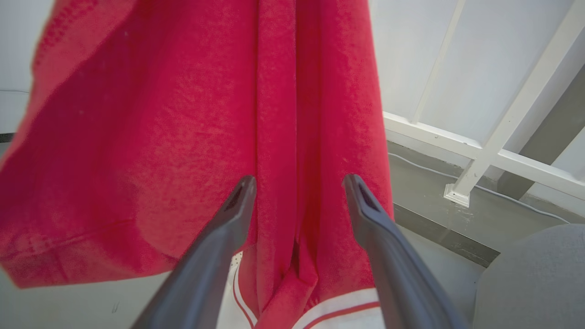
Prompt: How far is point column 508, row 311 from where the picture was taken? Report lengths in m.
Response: 0.335 metres

